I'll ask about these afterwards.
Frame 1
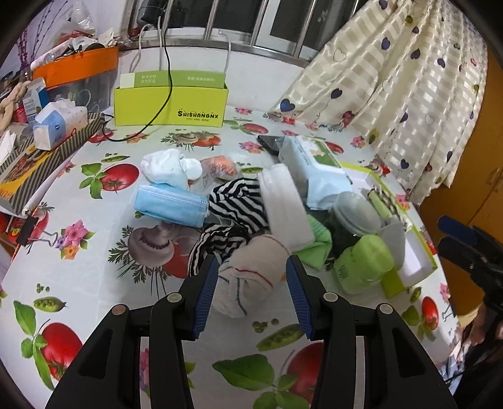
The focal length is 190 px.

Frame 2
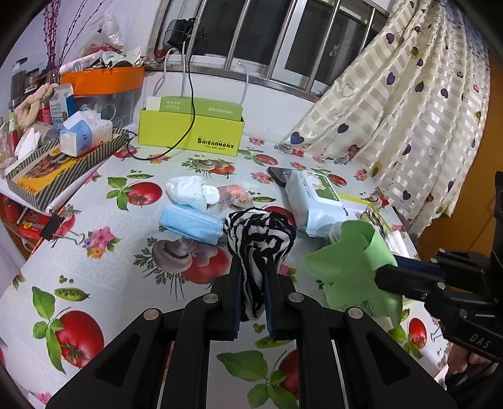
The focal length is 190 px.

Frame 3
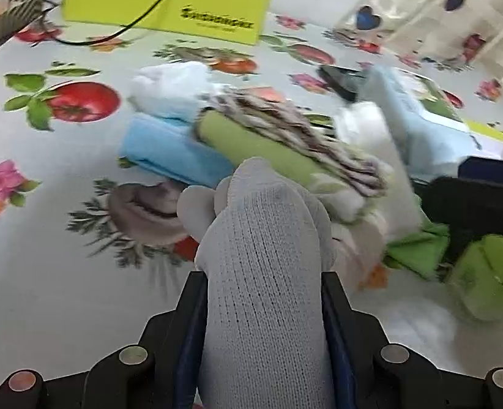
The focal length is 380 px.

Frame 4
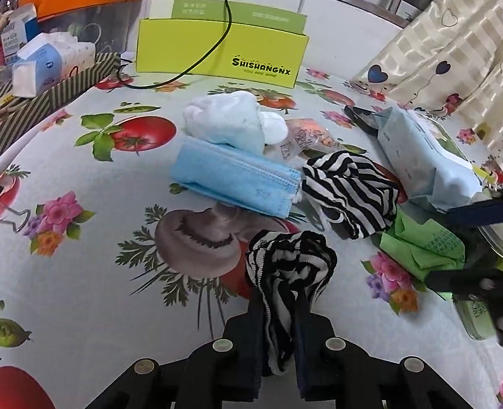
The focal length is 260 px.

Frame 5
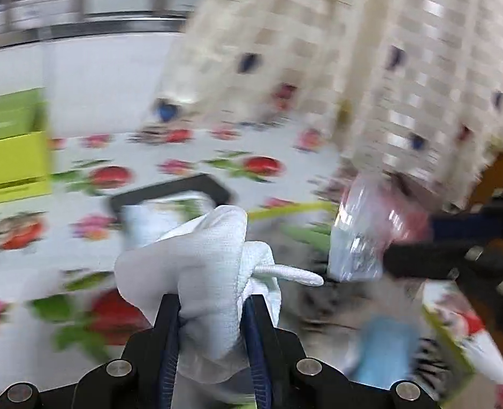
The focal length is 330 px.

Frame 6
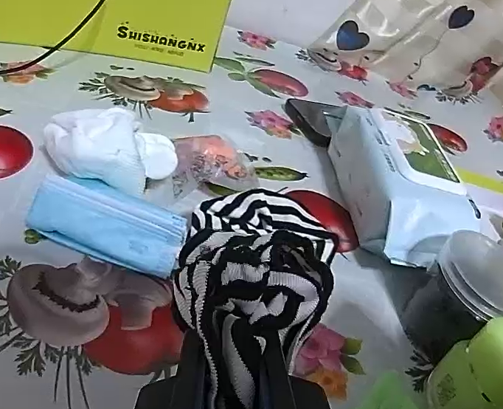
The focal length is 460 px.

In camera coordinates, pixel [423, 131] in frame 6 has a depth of 356 millimeters.
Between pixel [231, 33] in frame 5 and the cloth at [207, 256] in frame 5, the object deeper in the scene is pixel [231, 33] in frame 5.
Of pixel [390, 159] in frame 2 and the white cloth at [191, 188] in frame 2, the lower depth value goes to the white cloth at [191, 188] in frame 2.
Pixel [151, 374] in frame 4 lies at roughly 61 millimeters from the camera.
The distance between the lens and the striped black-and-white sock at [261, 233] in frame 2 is 119 millimeters.
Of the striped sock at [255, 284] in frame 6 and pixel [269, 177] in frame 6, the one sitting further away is pixel [269, 177] in frame 6.
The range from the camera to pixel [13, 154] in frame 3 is 226 millimeters.
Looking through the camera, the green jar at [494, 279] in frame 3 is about 195 millimeters away.
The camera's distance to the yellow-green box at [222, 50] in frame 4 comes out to 348 millimeters.
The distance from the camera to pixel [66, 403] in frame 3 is 67 millimeters.
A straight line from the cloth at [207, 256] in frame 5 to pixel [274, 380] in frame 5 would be 49 millimeters long.
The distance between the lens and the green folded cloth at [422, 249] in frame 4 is 164 millimeters.
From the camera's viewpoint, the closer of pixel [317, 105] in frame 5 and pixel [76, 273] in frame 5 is pixel [76, 273] in frame 5.
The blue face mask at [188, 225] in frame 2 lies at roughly 245 millimeters from the camera.
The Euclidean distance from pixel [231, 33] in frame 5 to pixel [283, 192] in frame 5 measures 287 millimeters.
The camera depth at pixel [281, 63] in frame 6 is 588 millimeters.
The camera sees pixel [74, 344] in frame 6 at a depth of 193 millimeters.
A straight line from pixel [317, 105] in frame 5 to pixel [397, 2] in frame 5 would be 290 millimeters long.
